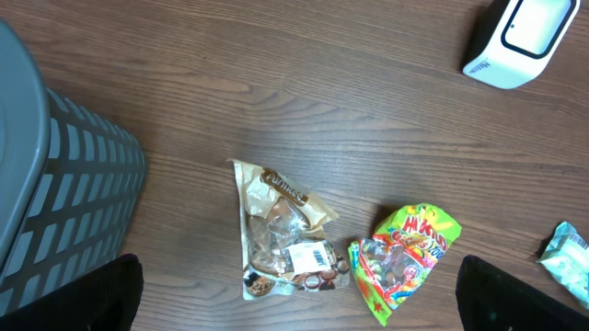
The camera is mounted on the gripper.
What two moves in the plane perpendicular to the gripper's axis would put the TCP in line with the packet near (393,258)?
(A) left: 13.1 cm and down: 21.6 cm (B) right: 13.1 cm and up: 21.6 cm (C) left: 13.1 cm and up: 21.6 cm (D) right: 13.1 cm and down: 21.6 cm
D
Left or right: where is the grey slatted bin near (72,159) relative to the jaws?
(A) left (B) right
A
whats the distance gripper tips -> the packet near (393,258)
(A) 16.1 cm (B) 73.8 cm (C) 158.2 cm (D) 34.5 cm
D
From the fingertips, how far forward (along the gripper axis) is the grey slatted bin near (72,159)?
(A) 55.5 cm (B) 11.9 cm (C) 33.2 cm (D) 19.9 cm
B
